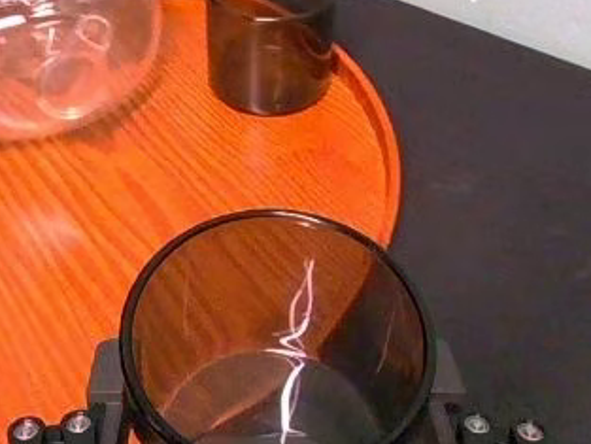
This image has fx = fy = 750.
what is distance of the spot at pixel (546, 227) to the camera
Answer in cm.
The spot at pixel (546, 227) sits about 33.8cm away.
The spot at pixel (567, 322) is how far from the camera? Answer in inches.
Maybe 11.9in.
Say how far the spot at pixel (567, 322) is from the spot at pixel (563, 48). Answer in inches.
8.1in or so.
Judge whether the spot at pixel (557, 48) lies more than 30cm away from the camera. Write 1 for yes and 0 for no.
1
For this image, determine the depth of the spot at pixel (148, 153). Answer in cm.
About 35.3cm.
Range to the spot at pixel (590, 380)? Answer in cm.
It's about 28.5cm away.
